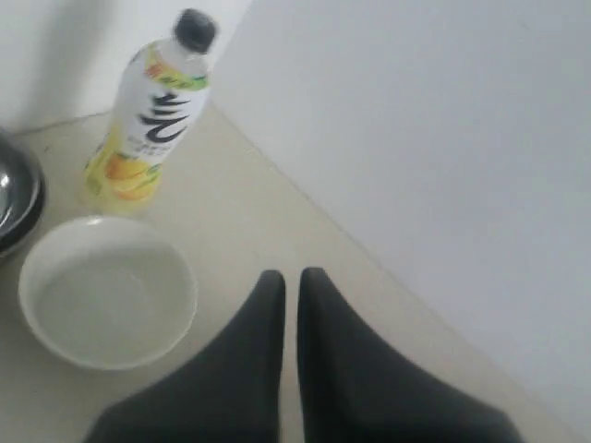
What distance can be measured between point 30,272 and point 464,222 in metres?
0.517

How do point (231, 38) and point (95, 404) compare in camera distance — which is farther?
point (231, 38)

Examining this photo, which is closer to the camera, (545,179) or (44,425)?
(44,425)

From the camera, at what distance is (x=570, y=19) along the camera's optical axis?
0.488 metres

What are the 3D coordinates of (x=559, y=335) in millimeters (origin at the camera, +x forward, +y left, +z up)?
(629, -363, -184)

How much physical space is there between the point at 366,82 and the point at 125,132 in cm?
33.4

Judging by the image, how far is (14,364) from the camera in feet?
1.174

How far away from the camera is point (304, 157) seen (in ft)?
2.357

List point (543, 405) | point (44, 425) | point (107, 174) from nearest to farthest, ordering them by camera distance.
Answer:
point (44, 425) < point (107, 174) < point (543, 405)

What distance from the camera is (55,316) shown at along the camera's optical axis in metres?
0.390

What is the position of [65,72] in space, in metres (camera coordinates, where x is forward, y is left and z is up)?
(0.513, 0.256, 0.144)

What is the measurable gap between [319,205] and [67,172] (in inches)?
14.61

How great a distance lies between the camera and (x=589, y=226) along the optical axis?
0.555m

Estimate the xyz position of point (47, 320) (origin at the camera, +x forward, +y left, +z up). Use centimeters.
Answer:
(38.2, 20.5, -10.0)

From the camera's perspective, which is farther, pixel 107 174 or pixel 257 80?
pixel 257 80

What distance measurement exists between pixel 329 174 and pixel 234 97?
202mm

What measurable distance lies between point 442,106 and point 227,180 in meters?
0.311

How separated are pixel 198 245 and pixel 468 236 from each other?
0.369m

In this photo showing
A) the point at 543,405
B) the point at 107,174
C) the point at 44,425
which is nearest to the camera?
the point at 44,425

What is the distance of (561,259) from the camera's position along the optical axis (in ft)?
1.923

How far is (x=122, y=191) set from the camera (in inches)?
19.07

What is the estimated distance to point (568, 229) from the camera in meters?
0.567

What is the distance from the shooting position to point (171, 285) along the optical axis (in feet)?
1.412
